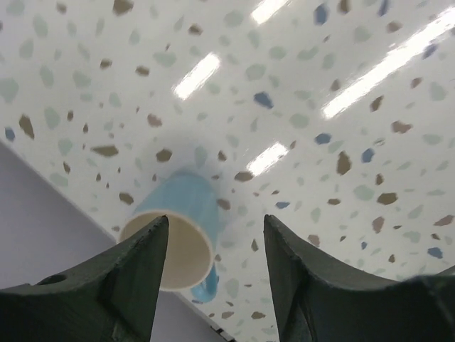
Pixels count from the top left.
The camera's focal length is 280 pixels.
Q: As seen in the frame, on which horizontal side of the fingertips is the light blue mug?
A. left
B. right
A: A.
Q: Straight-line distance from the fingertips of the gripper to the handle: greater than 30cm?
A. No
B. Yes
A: A.
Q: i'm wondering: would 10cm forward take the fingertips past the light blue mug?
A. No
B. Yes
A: B.
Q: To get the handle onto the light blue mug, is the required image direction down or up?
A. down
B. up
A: B.
